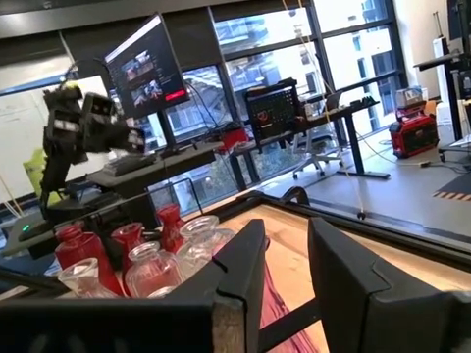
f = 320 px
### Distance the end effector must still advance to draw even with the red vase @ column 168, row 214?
roughly 12.4 inches

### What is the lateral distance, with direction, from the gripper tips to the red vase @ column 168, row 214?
5.4 inches to the left

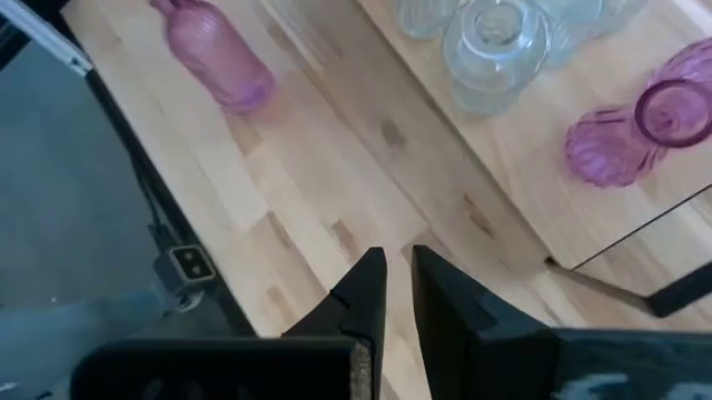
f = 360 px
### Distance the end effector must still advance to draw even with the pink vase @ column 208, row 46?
roughly 9.9 inches

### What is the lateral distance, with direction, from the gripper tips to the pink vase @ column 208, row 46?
5.9 inches to the left

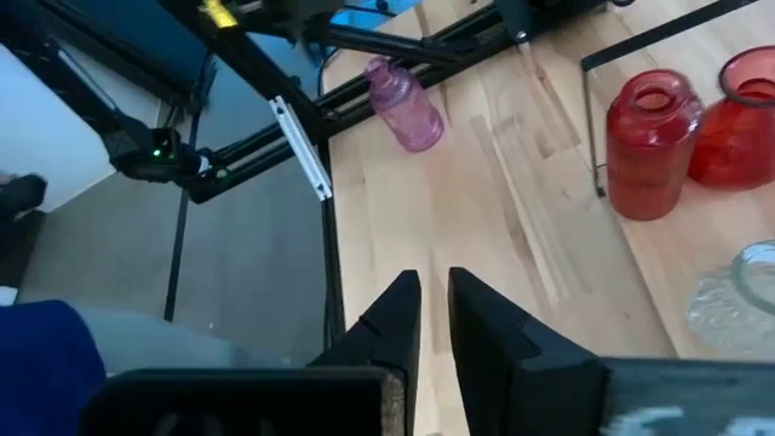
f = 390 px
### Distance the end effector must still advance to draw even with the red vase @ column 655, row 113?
roughly 5.4 inches

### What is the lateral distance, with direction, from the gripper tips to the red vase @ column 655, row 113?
5.5 inches to the right

